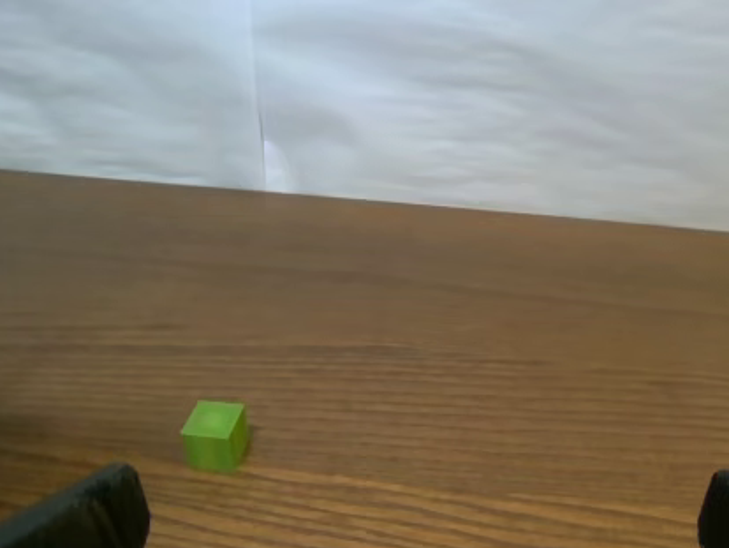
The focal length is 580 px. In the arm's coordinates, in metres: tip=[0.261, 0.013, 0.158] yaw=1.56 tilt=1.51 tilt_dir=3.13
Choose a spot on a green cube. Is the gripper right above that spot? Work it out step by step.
Green cube: pixel (213, 434)
Where the gripper would land: below the picture
Gap right in the picture ≈ -0.107 m
Gap up in the picture ≈ 0.160 m
Picture right, in the arm's axes = (cos(yaw), sin(yaw)) = (cos(1.56), sin(1.56)) = (0.011, 1.000)
Picture up, in the arm's axes = (-sin(yaw), cos(yaw)) = (-1.000, 0.011)
Move = gap right × picture right + gap up × picture up = -0.107 × (0.011, 1.000) + 0.160 × (-1.000, 0.011) = (-0.161, -0.105) m
New position = tip + move = (0.261, 0.013) + (-0.161, -0.105) = (0.100, -0.092) m
Length of the move = √((-0.161)² + (-0.105)²) = 0.192 m
Lined up (within 0.02 m)? 0.192 ≥ 0.02, so no
